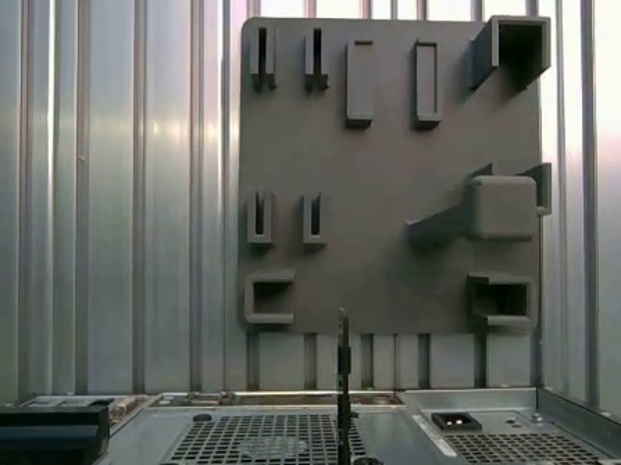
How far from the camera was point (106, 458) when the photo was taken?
0.235 m

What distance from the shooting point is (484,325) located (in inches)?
14.88

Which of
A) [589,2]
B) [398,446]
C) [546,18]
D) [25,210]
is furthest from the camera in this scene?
[589,2]

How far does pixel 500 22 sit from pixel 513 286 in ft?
0.544

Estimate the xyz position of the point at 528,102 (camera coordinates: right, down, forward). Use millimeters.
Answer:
(151, -90, 388)

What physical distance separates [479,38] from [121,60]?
0.244m

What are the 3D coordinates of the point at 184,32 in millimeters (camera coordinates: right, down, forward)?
(-88, -139, 392)

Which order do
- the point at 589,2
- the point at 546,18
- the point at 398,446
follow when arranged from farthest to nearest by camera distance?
the point at 589,2, the point at 546,18, the point at 398,446

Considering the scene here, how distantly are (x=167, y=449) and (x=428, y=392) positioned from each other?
18.7cm

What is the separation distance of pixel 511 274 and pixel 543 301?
0.105ft

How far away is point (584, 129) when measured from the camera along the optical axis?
1.293 ft

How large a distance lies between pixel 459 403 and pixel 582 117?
0.720 ft

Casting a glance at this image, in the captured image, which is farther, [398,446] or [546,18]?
[546,18]

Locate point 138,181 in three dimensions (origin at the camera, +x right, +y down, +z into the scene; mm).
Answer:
(-119, -35, 382)

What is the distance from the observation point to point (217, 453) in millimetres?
240

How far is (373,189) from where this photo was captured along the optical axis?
1.242ft

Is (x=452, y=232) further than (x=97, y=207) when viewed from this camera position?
No

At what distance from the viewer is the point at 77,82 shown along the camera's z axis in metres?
0.387

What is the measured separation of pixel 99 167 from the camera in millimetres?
382

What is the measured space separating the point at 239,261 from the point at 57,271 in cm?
12.6

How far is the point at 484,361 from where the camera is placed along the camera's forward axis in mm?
379

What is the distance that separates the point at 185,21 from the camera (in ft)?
1.288

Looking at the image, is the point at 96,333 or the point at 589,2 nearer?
the point at 96,333
